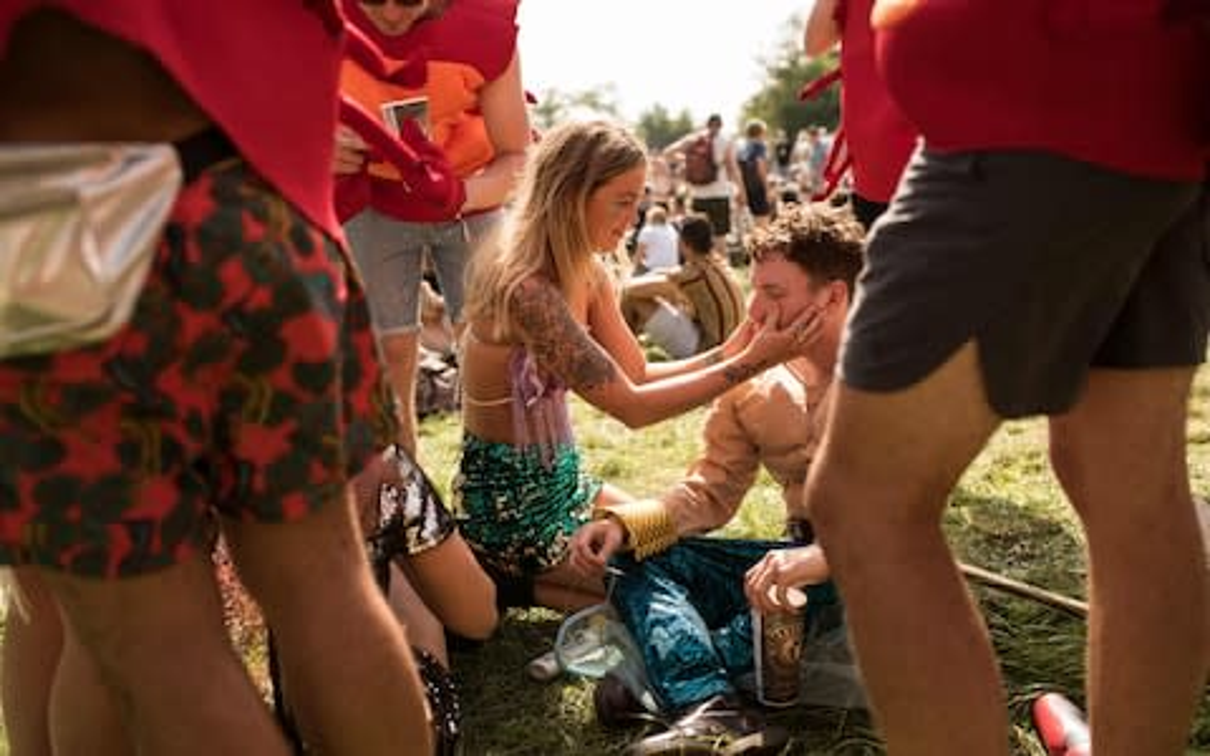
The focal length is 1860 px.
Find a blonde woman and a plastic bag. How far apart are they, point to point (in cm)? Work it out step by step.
Blonde woman: at (576, 354), depth ≈ 360.2 cm
Plastic bag: at (603, 651), depth ≈ 344.0 cm
Gap across the image ≈ 55.4 cm
Depth gap = 360.2 - 344.0 = 16.2 cm
Distance = √(gap across the image² + depth gap²) = √(55.4² + 16.2²) = 57.7 cm
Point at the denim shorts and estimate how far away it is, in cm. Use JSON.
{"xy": [404, 263], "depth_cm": 395.2}
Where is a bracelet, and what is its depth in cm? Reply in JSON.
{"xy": [644, 525], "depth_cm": 349.6}
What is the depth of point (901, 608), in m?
2.48
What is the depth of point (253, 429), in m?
2.33
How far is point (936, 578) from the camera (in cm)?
249.6
